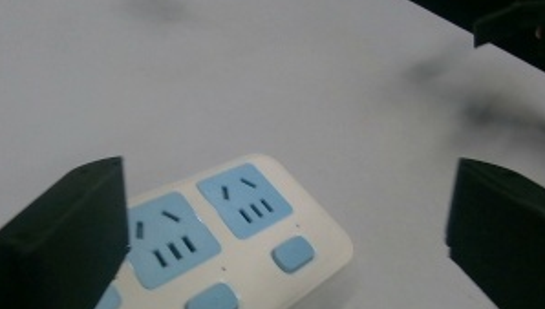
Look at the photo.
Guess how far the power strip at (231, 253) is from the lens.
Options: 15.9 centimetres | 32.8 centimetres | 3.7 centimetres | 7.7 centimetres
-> 15.9 centimetres
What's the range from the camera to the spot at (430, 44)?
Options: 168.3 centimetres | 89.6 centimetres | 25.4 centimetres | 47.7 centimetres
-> 47.7 centimetres
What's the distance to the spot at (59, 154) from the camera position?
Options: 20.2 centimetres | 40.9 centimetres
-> 20.2 centimetres
